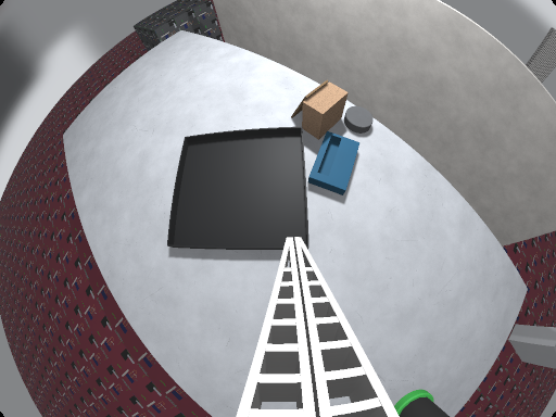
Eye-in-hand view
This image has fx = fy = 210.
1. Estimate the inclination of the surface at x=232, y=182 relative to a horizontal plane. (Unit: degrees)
0
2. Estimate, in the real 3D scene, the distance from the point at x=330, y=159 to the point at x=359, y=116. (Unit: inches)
4.6
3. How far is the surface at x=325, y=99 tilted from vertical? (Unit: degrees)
90
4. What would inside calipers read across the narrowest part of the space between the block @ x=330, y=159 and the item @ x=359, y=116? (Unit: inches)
1.5
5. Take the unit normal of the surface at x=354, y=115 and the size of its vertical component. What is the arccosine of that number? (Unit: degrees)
1
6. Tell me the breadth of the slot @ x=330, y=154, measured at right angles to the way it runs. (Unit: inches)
0.8
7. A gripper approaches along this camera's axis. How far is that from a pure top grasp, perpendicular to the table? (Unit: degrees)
17
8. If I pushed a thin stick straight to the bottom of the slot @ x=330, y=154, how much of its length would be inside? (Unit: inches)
0.7
